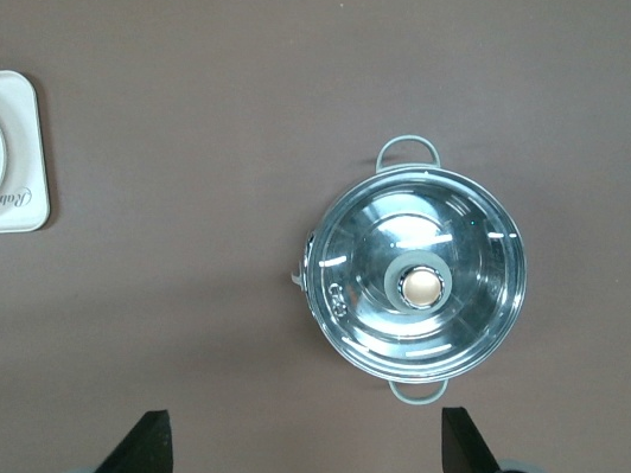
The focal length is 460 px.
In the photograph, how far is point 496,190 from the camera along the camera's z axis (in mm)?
610

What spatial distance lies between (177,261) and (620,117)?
2.077ft

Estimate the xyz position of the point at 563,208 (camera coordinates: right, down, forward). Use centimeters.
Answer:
(33.6, -3.9, 60.3)

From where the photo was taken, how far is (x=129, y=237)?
0.664m

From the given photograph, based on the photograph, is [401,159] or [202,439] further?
[202,439]

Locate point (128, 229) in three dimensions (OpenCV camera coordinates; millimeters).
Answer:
(-264, -10, 663)

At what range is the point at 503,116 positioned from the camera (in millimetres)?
601

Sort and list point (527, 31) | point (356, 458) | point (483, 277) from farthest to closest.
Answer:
point (356, 458), point (527, 31), point (483, 277)

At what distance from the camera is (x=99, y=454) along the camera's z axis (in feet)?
2.290

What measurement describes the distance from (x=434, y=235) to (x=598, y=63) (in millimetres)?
312

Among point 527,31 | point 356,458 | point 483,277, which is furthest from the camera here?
point 356,458

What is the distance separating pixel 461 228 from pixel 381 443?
1.112ft

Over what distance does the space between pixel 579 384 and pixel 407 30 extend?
21.38 inches

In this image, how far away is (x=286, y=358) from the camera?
2.158 feet

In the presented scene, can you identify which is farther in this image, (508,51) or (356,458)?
(356,458)

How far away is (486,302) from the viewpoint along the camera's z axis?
1.770ft

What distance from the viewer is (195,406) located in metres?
0.677

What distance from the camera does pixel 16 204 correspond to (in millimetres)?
673

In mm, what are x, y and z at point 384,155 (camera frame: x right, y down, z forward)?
(95, -109, 622)

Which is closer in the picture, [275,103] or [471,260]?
[471,260]

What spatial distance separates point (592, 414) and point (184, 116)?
0.709 meters

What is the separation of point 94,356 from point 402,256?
19.38 inches

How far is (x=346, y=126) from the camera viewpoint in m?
0.622
